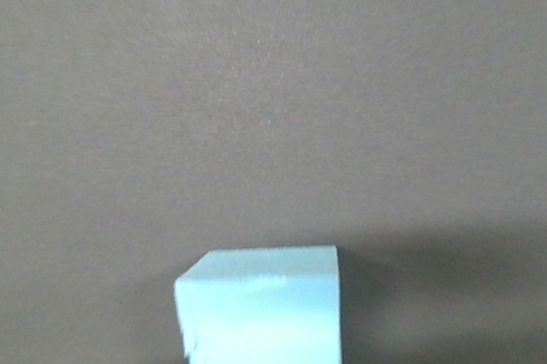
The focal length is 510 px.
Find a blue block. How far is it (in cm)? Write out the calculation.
Location: (257, 308)
Edges: (185, 351), (340, 345)
Apparent span = √((340 - 185)² + (351 - 345)²) = 155 px
Actual span ≈ 5.3 cm
Depth = focal length · actual span / apparent span = 510 · 5.3 / 155 = 17.4 cm
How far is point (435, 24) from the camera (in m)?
0.212
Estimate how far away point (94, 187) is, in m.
0.232
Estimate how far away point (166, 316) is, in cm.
23.7
